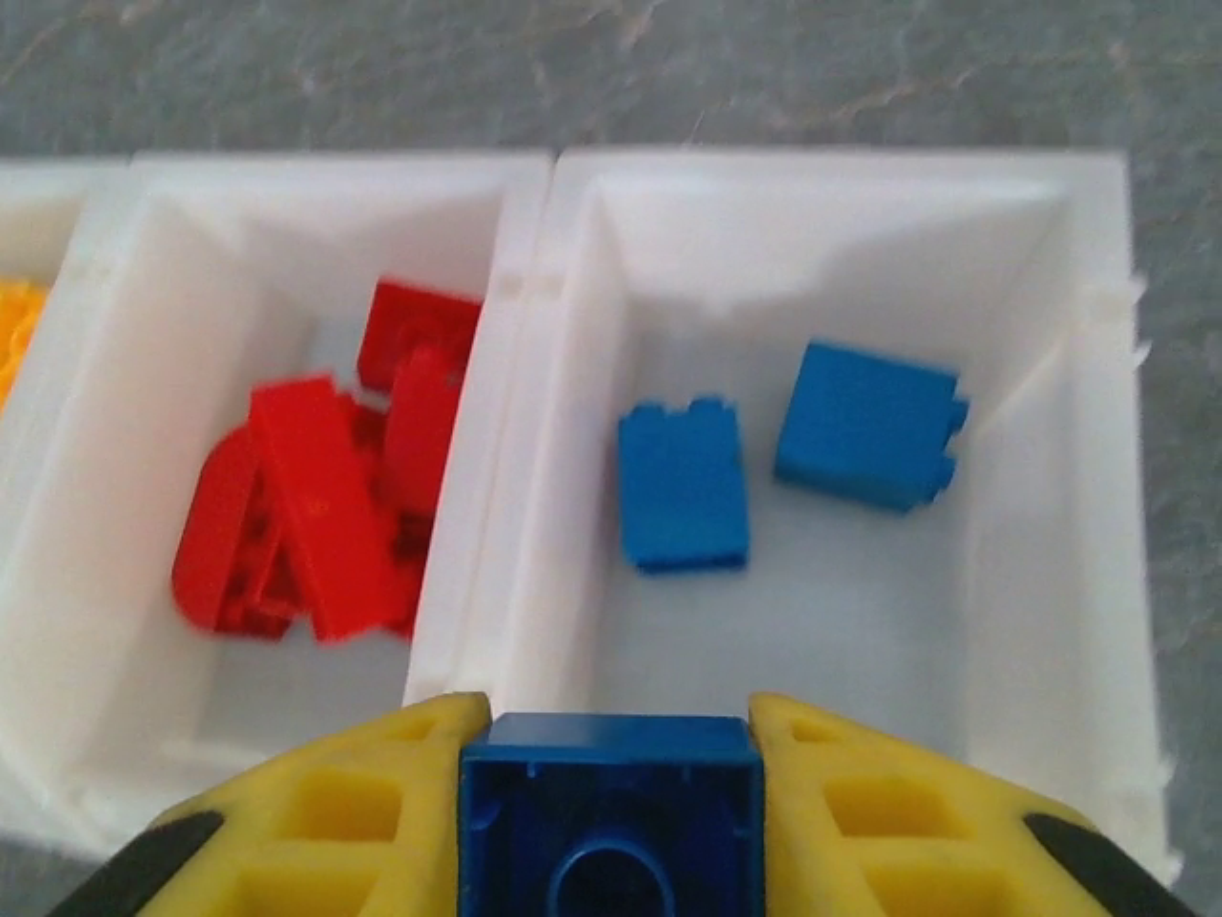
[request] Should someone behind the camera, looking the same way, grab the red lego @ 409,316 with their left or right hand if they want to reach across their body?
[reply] right
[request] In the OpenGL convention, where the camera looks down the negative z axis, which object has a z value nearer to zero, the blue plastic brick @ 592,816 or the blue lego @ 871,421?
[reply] the blue plastic brick
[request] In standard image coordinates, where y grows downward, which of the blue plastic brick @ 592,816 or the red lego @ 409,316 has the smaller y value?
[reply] the red lego
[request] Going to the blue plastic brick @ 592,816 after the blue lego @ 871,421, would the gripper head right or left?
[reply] left
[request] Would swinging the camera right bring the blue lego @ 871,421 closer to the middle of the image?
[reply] yes
